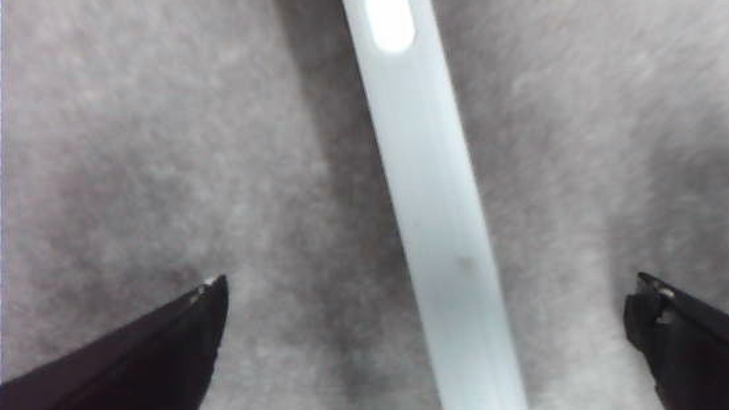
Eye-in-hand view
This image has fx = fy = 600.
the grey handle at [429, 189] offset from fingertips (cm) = 0.1 to the left, 2.3 up and 0.6 forward
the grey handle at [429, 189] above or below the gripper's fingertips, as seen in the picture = above
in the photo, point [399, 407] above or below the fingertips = below
